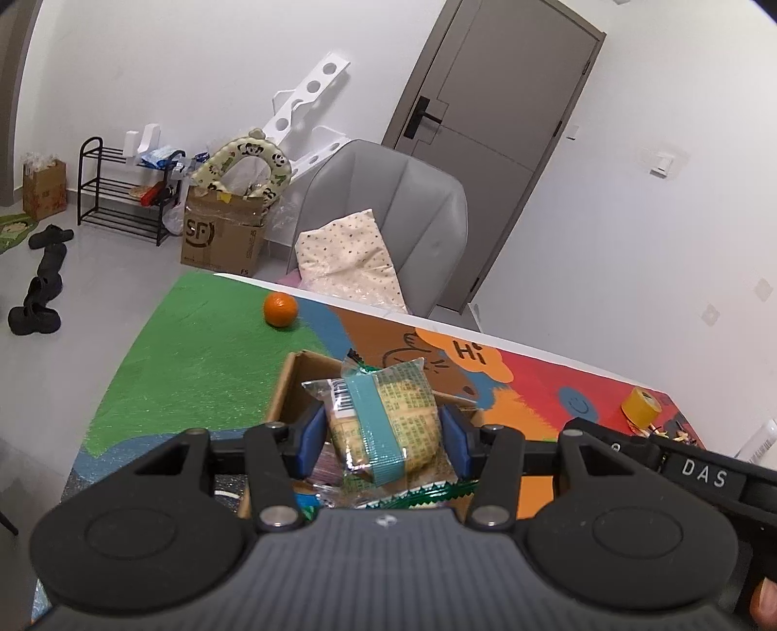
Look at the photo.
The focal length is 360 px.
Input: Seen from the camera, does reaching the yellow tape roll from its left put the hand between the orange at column 280, row 310 and the yellow tape roll? Format: JSON
Output: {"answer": "yes"}
Input: Keeping the yellow tape roll visible while masking the orange at column 280, row 310, from which side of the image should a card slide in: left or right? Format: JSON
Output: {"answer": "left"}
